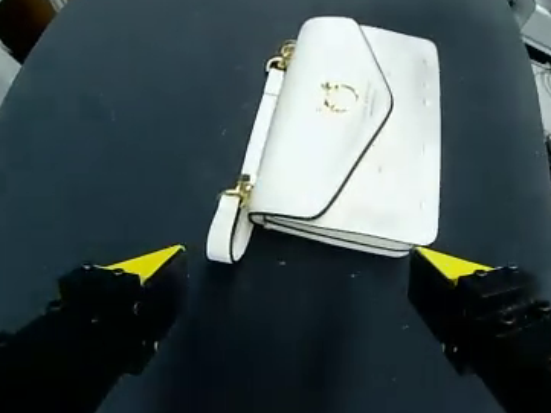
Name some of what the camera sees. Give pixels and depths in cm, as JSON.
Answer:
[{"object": "handbag", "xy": [353, 137], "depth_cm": 22.0}]

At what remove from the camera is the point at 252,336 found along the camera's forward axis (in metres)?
0.244

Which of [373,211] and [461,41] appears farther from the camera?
[461,41]

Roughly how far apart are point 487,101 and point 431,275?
31.9 cm

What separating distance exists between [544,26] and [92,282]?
6.480ft

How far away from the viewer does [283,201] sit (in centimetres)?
21.4

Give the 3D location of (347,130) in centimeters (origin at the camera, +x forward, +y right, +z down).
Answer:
(22.2, 5.1, -5.4)

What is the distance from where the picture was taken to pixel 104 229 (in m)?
0.262

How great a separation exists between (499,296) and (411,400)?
227 millimetres

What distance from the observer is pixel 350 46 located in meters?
0.246

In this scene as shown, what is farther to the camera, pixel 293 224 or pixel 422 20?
pixel 422 20

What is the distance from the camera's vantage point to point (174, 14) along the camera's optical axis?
1.075 feet

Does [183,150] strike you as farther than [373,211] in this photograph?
Yes

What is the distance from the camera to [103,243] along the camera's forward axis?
0.851 feet

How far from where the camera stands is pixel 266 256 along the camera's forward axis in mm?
260

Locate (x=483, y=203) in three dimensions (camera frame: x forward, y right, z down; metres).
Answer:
(0.271, 0.202, 0.006)

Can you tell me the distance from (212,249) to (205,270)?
0.154 feet

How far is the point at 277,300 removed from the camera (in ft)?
0.824
